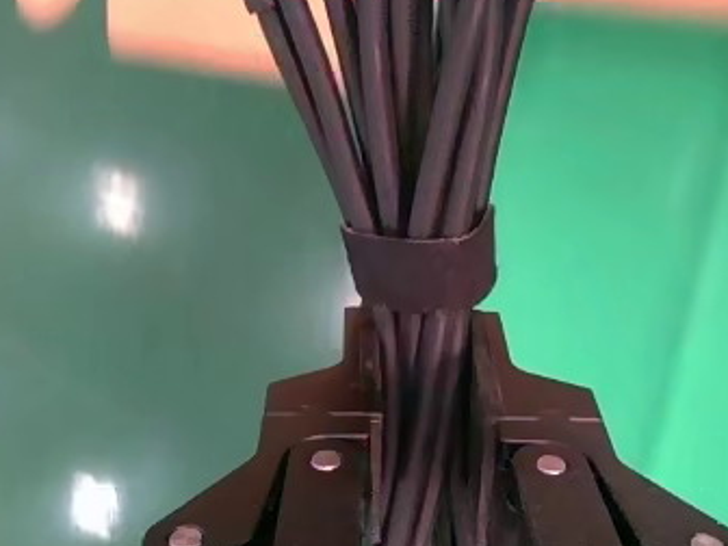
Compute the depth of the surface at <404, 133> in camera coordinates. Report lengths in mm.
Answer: It's roughly 134 millimetres from the lens.
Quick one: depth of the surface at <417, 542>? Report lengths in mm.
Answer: Looks like 151 millimetres.
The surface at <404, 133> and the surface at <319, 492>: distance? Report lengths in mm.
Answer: Around 52 millimetres, point to point.
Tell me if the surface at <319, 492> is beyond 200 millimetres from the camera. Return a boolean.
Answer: False
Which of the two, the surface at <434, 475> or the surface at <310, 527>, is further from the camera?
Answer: That's the surface at <434, 475>.
